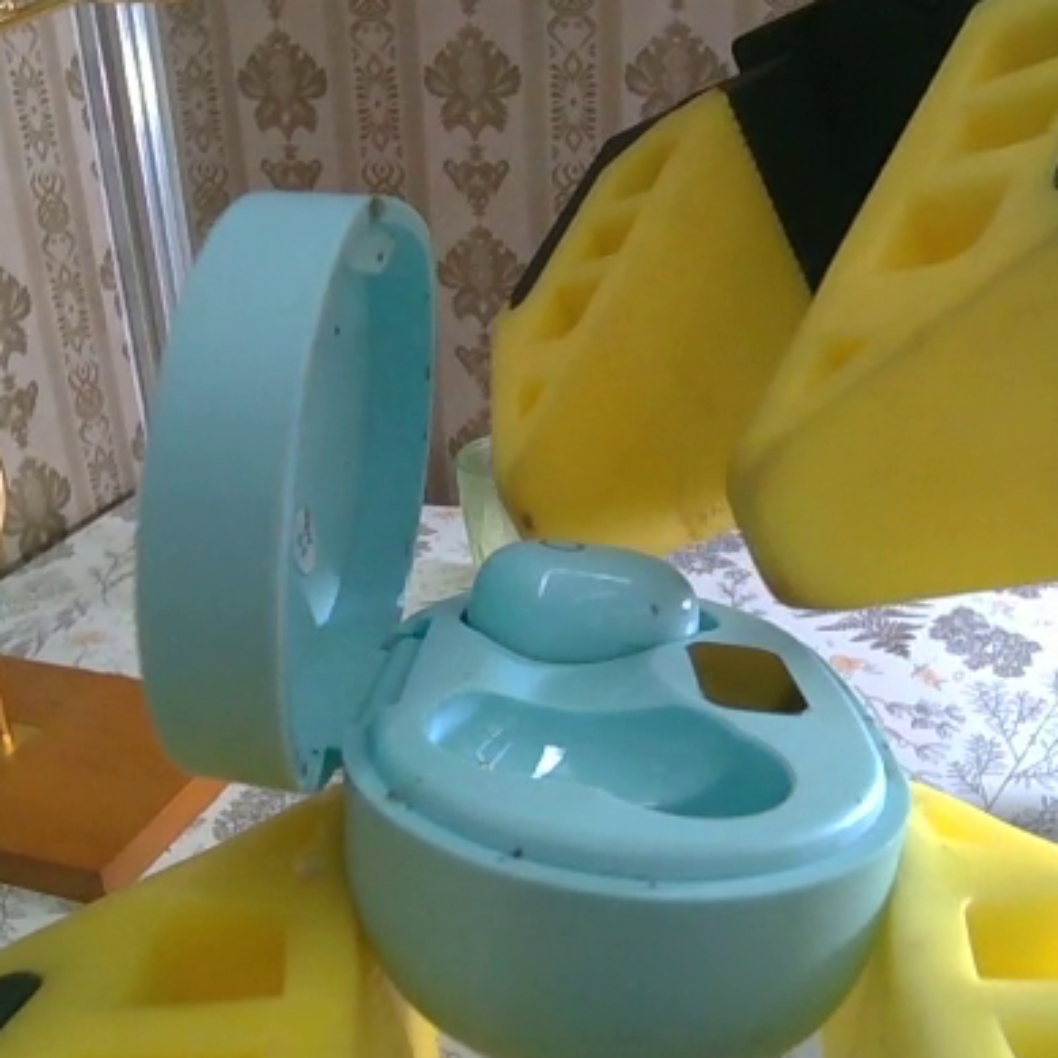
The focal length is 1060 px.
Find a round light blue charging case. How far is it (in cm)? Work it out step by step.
Position in the image: (629, 811)
Opposite edges: (170, 348), (797, 1038)
Size in pixels = √((797 - 170)² + (1038 - 348)²) = 932 px
True size ≈ 5.6 cm
Distance from the camera = focal length × true size / size in pixels = 1060 × 5.6 / 932 = 6.4 cm
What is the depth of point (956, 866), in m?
0.07
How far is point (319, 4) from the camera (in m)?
0.72
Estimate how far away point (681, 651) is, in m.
0.09
